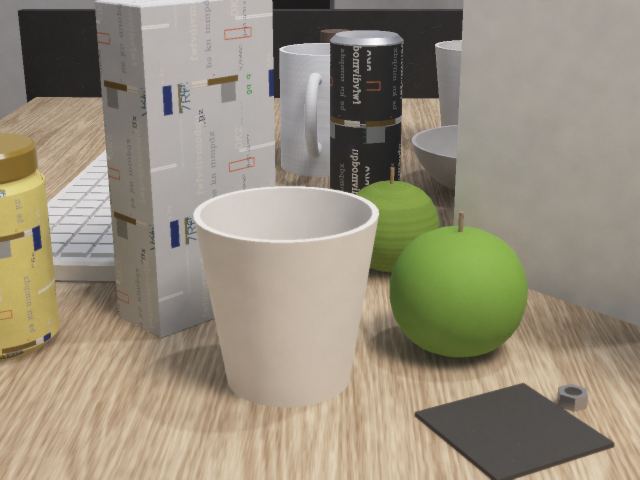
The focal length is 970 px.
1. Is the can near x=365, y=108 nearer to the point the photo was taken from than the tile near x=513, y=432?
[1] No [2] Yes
[1]
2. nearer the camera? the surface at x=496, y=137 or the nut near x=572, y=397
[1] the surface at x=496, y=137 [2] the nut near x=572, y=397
[2]
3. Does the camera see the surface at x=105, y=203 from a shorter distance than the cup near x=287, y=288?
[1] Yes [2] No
[2]
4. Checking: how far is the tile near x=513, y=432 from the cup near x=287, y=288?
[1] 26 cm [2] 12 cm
[2]
